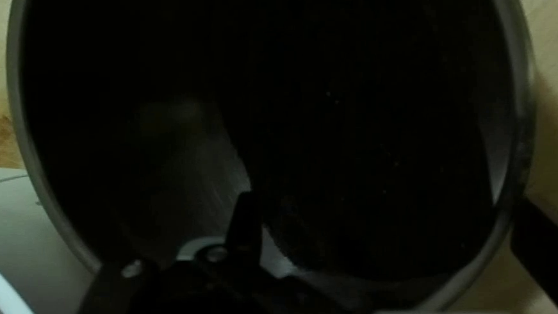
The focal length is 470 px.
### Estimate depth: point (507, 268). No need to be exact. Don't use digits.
Twenty-eight centimetres.

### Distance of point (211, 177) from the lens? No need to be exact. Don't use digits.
Twenty-seven centimetres.

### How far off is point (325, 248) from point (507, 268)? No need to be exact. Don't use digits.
Thirteen centimetres.

